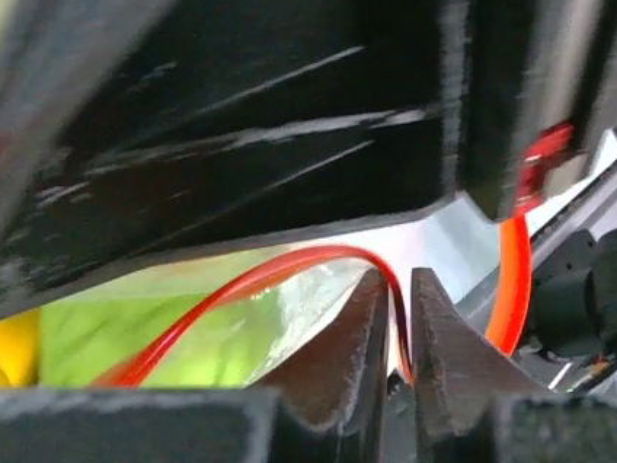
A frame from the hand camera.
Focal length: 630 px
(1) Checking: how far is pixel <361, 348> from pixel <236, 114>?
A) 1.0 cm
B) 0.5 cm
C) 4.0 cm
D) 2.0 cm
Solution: C)
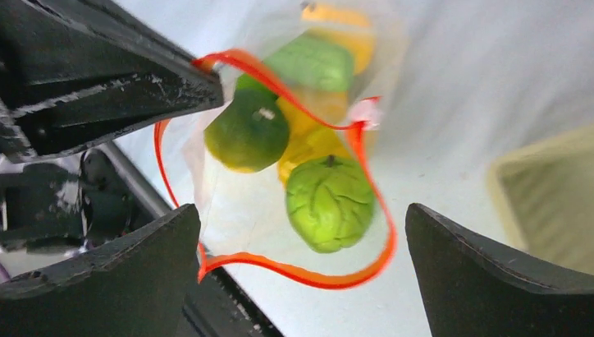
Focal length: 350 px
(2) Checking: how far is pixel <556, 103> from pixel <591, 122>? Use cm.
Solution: 3.1 cm
